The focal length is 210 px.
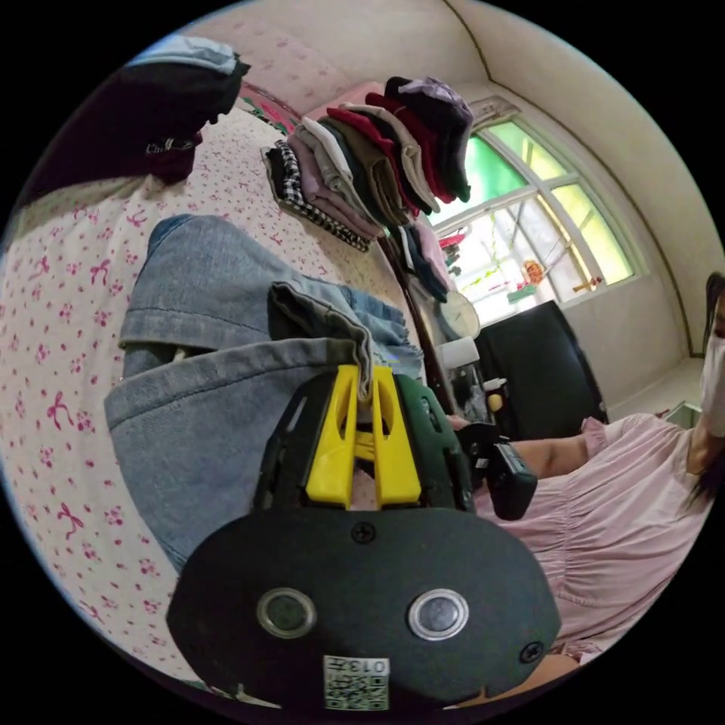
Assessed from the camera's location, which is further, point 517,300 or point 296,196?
point 517,300

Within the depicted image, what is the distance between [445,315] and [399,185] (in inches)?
33.67

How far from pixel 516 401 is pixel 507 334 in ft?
1.415

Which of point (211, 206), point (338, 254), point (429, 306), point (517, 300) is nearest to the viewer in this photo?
point (211, 206)

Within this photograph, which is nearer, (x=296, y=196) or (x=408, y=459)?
(x=408, y=459)

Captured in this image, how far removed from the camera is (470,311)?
1.293 m

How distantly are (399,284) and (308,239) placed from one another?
58.3 cm

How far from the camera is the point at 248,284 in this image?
18.2 cm

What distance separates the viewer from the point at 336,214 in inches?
19.24

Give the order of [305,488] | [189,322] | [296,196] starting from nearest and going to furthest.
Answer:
[305,488]
[189,322]
[296,196]

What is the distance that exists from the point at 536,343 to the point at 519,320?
19.0 centimetres

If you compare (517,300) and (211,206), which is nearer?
(211,206)

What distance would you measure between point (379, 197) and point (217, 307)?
544 millimetres

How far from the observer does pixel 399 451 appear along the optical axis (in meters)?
0.075

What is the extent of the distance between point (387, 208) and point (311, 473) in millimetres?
683

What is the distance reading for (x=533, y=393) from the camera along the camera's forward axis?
1.024 metres

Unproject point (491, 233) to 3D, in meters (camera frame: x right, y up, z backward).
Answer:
(2.428, 2.583, -3.189)

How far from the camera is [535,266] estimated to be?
235.4cm

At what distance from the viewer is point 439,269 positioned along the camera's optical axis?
92.6cm

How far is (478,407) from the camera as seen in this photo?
1.061 m

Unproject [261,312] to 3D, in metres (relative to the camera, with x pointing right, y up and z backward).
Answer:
(-0.107, 0.057, -0.199)

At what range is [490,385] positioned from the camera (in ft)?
3.765

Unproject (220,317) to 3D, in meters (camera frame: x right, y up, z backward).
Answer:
(-0.126, 0.044, -0.156)
